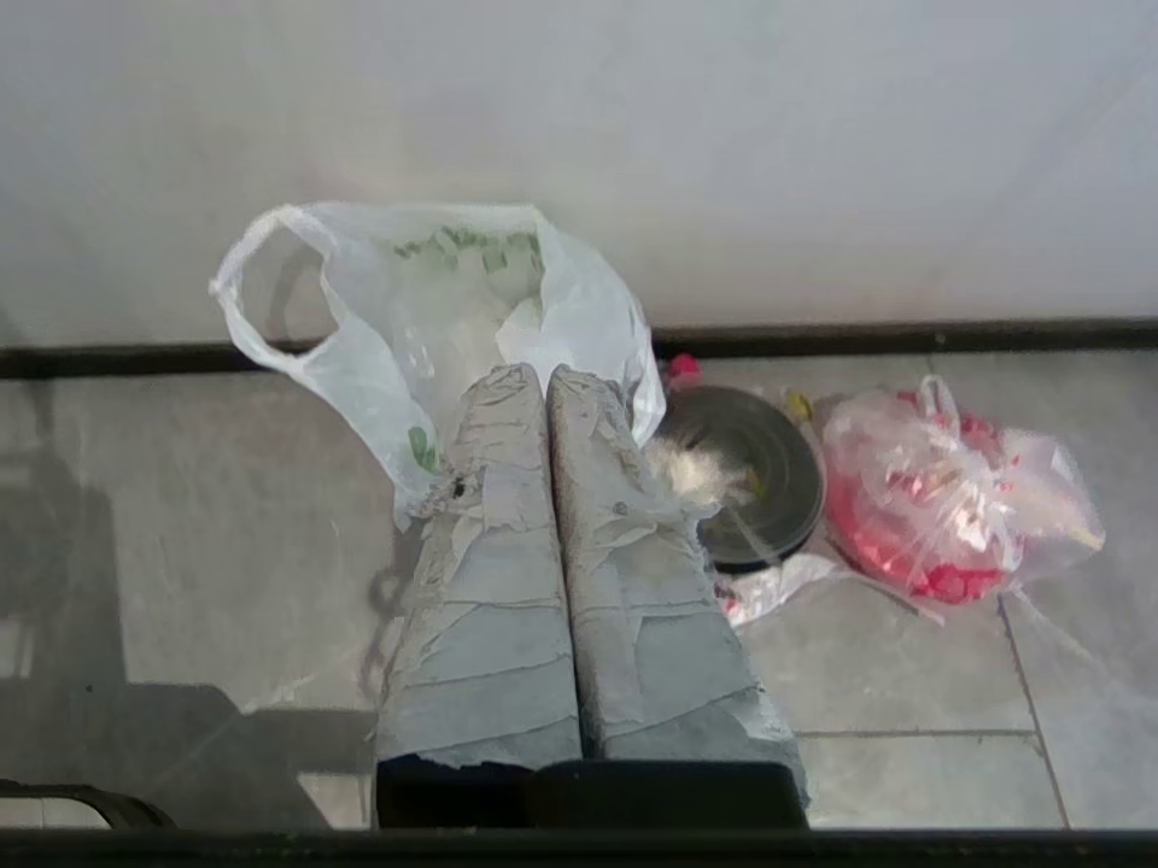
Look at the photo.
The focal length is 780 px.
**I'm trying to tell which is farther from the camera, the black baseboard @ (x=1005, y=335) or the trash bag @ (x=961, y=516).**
black baseboard

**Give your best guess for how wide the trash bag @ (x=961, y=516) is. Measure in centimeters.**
20.5

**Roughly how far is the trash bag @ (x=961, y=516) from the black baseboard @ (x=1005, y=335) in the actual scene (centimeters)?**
27.1

